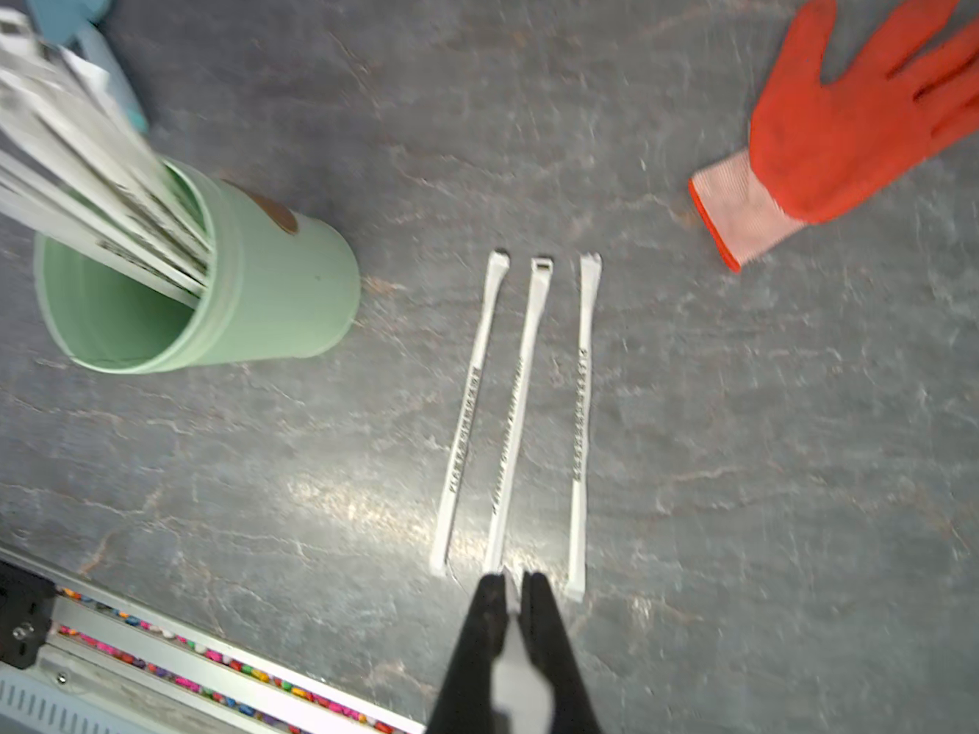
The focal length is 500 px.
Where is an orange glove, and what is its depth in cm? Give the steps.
Pixel: (843, 137)
Edge pixels: (796, 15), (898, 177)
Size in the image = √((898 - 796)² + (177 - 15)²) = 191 px
Real size ≈ 12.4 cm
Depth = focal length × real size / size in the image = 500 × 12.4 / 191 = 32.5 cm
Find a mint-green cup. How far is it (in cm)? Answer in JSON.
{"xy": [279, 299], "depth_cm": 29.5}
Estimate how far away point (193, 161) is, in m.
0.417
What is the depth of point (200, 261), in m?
0.299
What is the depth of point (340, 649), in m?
0.391
